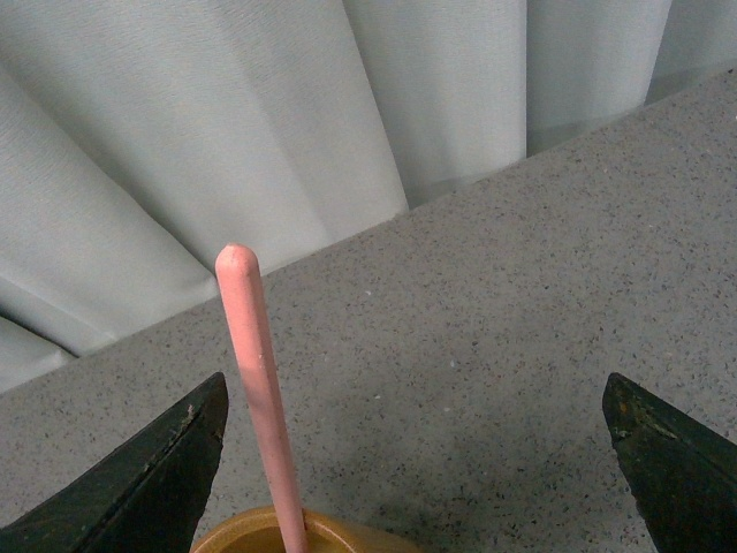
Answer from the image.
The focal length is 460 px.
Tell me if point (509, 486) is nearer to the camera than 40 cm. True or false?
true
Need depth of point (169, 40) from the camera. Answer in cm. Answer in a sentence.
I'd say 22.8 cm.
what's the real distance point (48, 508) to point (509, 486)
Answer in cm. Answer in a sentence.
I get 23.2 cm.
